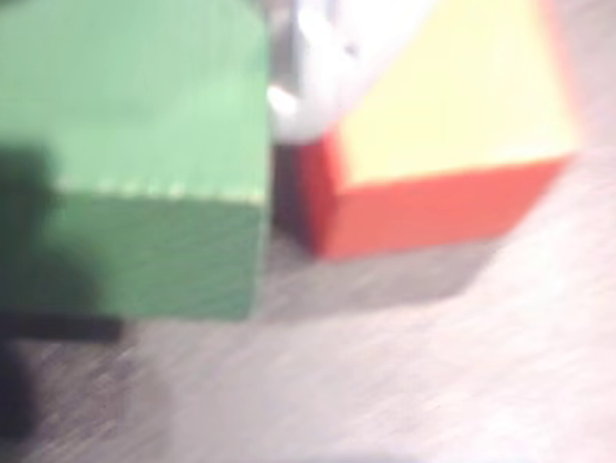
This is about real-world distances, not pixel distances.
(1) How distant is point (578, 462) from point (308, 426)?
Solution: 4 cm.
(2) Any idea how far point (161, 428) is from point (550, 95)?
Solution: 7 cm.
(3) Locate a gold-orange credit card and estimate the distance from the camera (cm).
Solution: I'd need a view that shows the gold-orange credit card, and this one doesn't.
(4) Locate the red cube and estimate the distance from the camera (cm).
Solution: (440, 144), 12 cm
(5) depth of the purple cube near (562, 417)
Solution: I can't see the purple cube here.
